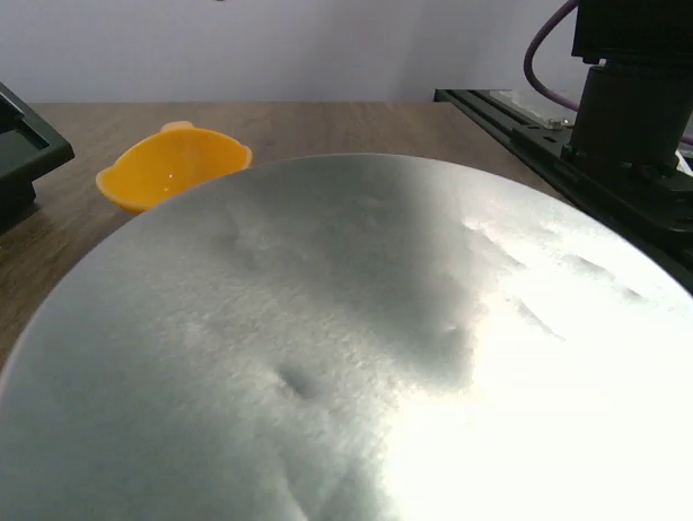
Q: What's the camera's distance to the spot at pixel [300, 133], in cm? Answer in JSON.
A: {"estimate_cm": 38.9}
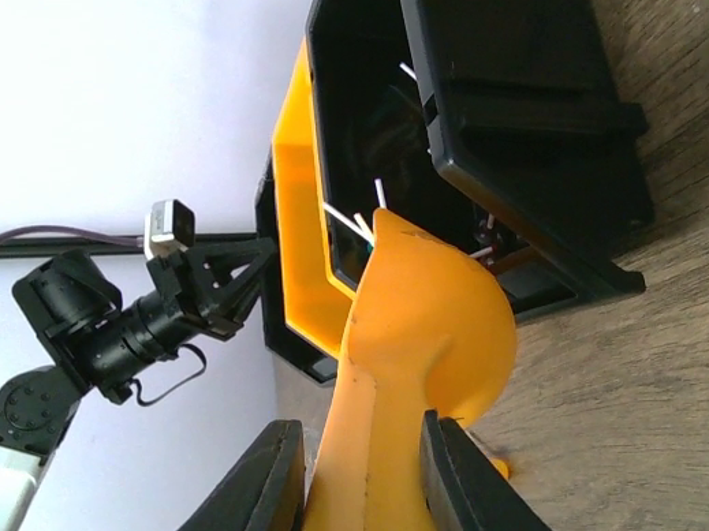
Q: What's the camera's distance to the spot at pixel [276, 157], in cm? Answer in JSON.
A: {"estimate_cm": 36.9}
